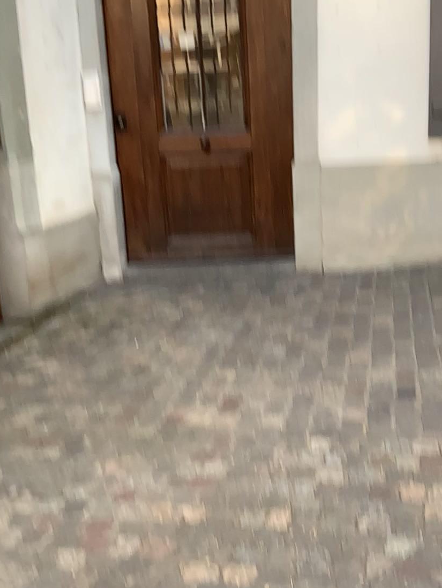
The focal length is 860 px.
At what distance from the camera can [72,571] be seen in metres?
2.43

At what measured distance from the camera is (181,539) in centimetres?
255

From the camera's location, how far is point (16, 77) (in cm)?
469

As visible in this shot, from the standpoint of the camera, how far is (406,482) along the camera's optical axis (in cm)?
273

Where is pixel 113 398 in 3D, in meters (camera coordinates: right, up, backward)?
(-0.46, -0.45, -3.65)

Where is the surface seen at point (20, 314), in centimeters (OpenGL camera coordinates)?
(-112, -12, -488)

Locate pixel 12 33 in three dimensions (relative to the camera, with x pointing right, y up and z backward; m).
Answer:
(-1.09, 1.37, -4.64)

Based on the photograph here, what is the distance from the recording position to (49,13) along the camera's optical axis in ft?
16.7

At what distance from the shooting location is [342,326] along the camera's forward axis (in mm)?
4277

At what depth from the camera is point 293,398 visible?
3.48 meters

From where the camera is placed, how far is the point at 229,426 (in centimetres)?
329

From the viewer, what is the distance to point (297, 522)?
2.57 m
